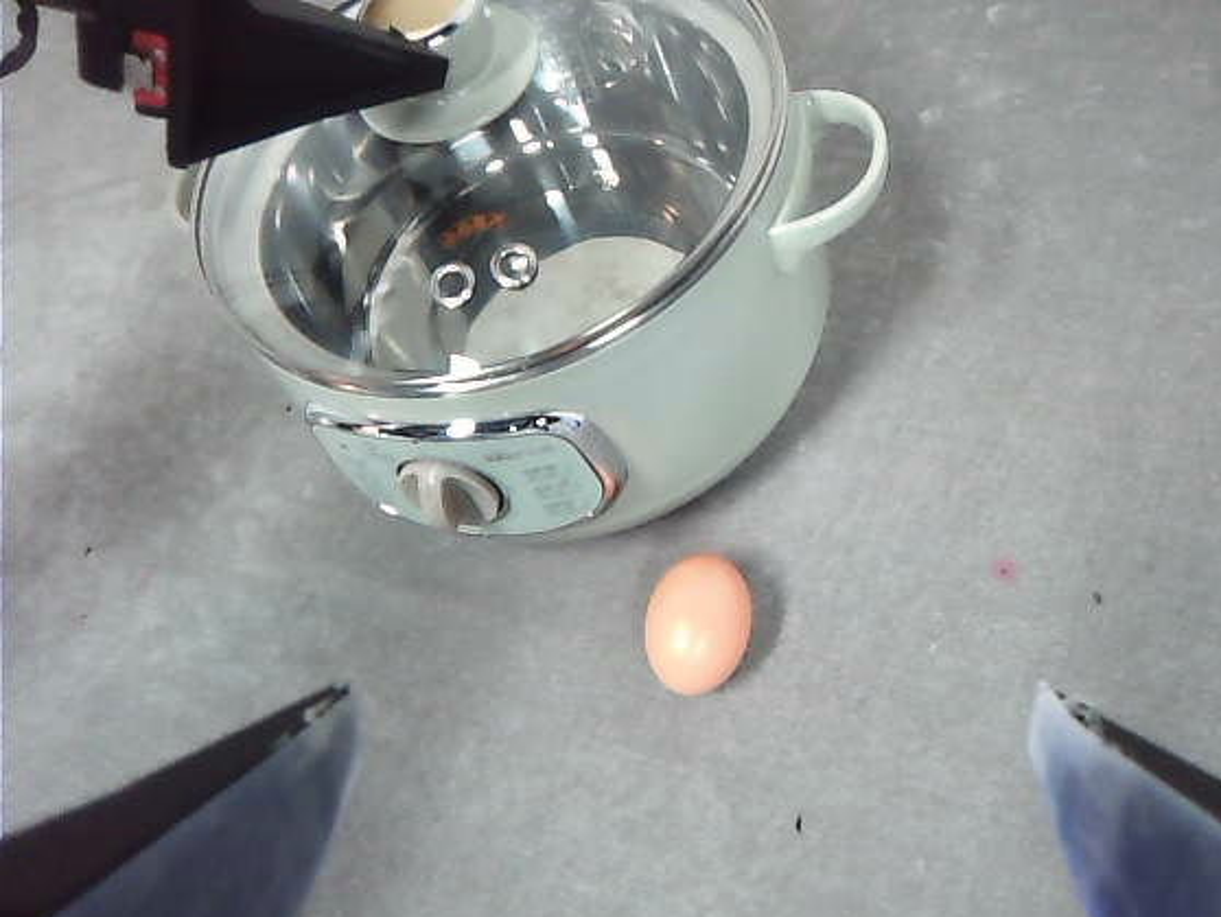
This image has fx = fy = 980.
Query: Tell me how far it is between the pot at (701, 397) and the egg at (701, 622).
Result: 3.4 inches
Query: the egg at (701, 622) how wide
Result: 1.7 inches
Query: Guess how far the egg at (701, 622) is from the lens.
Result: 15.1 inches
